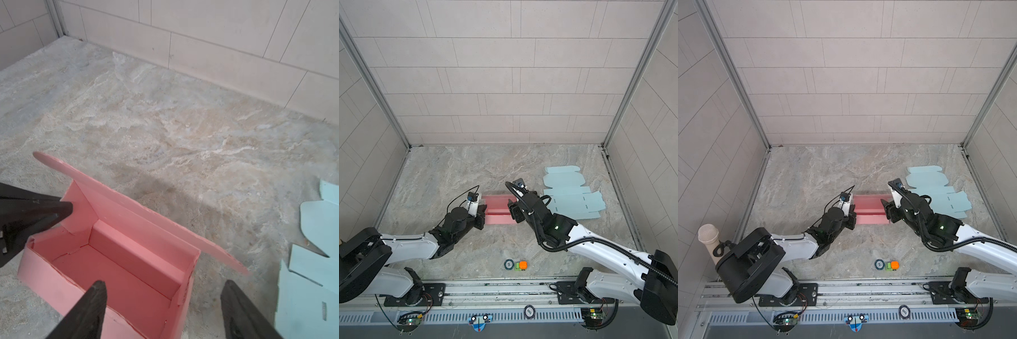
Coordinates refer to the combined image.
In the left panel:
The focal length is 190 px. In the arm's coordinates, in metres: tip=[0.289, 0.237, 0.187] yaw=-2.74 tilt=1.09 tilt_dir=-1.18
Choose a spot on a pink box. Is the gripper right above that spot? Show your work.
Pink box: pixel (134, 278)
Spot straight below the gripper: (157, 315)
Error right in the picture ≈ -0.030 m
Error up in the picture ≈ 0.037 m
Picture right, in the arm's axes = (cos(yaw), sin(yaw)) = (cos(-2.74), sin(-2.74)) = (-0.920, -0.391)
Picture up, in the arm's axes = (-sin(yaw), cos(yaw)) = (0.391, -0.920)
Move = error right · picture right + error up · picture up = -0.030 · (-0.920, -0.391) + 0.037 · (0.391, -0.920) = (0.042, -0.022) m
Target = tip + move = (0.289, 0.237) + (0.042, -0.022) = (0.331, 0.215) m
Distance to move = √(0.042² + (-0.022)²) = 0.047 m
Lined up (within 0.02 m)? 0.047 ≥ 0.02, so no
